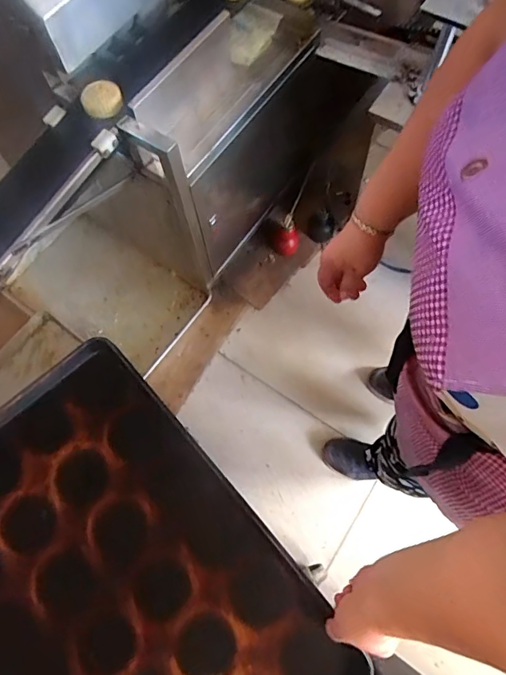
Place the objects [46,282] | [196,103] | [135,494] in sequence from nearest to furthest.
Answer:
[135,494] < [196,103] < [46,282]

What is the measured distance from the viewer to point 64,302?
5.159 feet

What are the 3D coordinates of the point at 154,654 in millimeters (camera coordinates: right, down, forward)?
(-126, 405, 596)

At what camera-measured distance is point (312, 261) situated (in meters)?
1.500

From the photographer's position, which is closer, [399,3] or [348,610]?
[348,610]

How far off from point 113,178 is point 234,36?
0.476 m

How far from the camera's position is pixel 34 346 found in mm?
1452

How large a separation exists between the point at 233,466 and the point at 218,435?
96 millimetres

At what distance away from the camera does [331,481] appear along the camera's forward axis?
1287 millimetres

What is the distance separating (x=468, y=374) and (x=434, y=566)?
25.1 centimetres

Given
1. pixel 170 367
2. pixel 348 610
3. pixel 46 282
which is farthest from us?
pixel 46 282

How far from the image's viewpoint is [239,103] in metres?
0.978

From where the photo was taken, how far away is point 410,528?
4.054 feet

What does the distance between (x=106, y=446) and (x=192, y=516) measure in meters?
0.166

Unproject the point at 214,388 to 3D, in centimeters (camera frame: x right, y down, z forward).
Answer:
(-11.7, 15.4, 138.7)

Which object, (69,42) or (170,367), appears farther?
(170,367)

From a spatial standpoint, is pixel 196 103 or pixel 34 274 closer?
pixel 196 103

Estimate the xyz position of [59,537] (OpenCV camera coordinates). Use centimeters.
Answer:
(-28.0, 28.9, 67.0)

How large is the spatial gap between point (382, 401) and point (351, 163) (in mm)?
794

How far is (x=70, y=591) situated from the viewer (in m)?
0.638

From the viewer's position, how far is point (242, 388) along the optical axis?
1.389 metres

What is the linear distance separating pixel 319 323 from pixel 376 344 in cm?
18.8

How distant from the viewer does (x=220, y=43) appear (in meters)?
0.912
